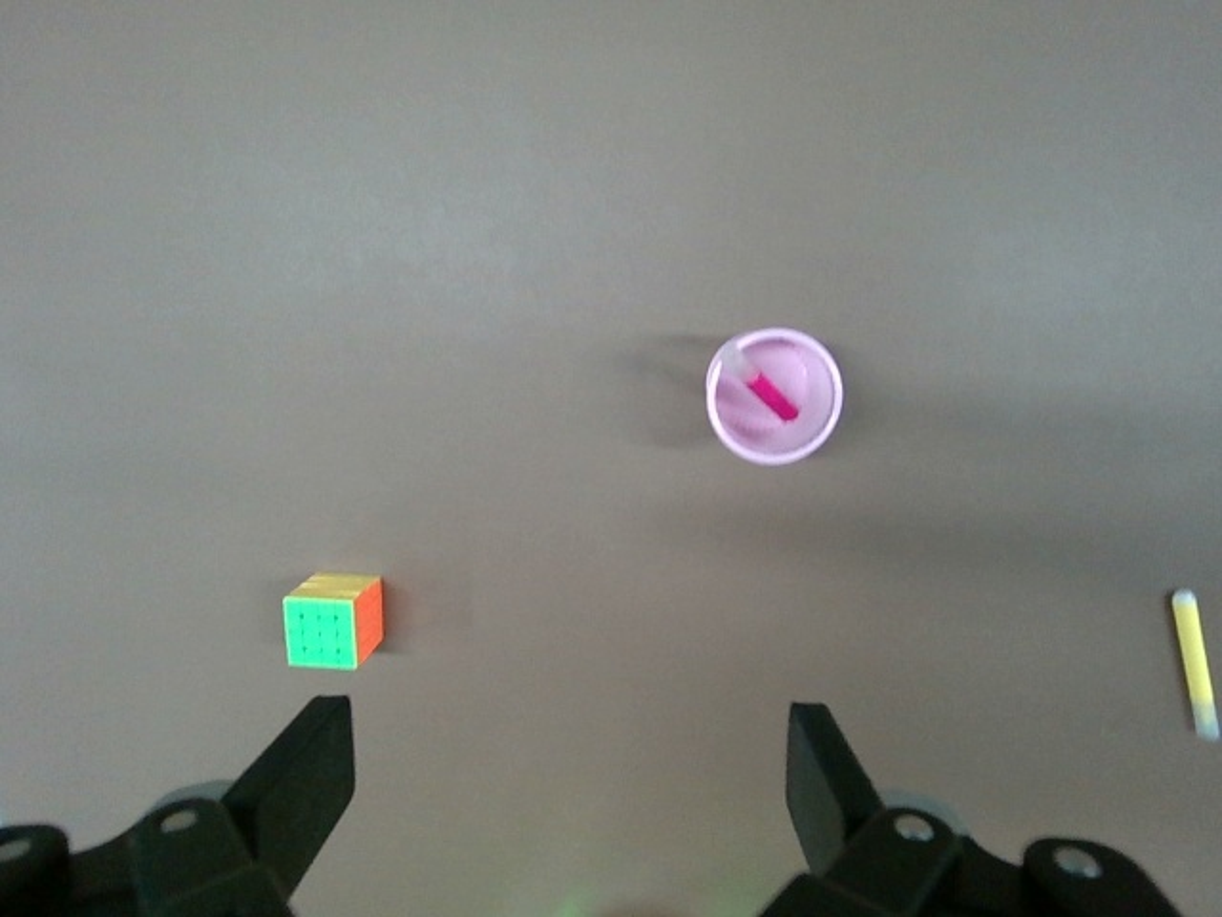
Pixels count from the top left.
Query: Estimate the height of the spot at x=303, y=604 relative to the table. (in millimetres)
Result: 55 millimetres.
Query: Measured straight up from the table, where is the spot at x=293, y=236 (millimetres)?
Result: 0 millimetres.
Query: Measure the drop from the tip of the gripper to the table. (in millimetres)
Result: 450 millimetres.
